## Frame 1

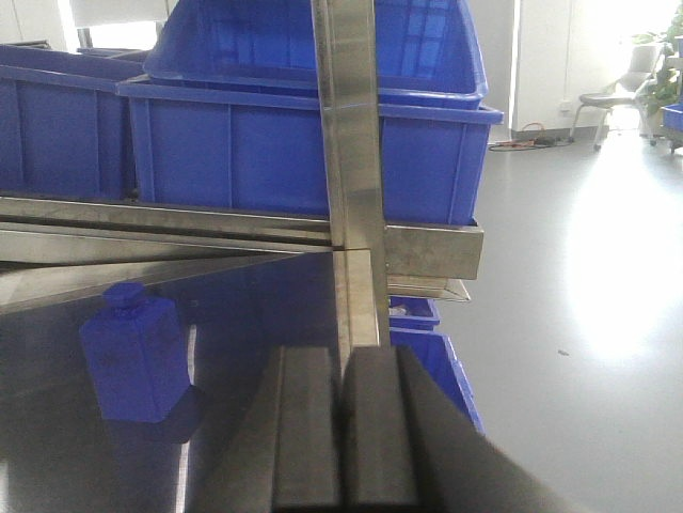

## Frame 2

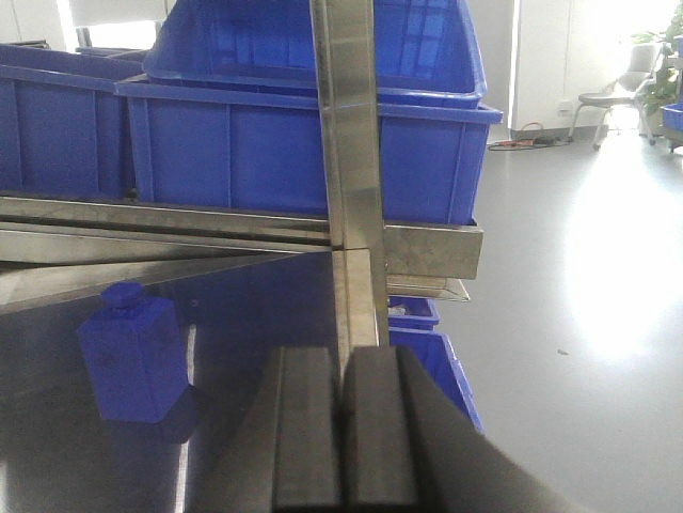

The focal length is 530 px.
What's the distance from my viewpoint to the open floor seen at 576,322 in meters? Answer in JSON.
{"estimate_m": 1.815}
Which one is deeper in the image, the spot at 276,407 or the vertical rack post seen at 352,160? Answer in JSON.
{"estimate": "vertical rack post seen at 352,160"}
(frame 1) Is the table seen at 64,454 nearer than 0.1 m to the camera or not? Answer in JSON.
{"estimate": false}
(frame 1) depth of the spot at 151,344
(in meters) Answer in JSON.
{"estimate_m": 0.340}
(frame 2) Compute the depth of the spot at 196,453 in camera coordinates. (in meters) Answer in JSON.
{"estimate_m": 0.320}
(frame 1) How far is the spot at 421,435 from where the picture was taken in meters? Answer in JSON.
{"estimate_m": 0.083}
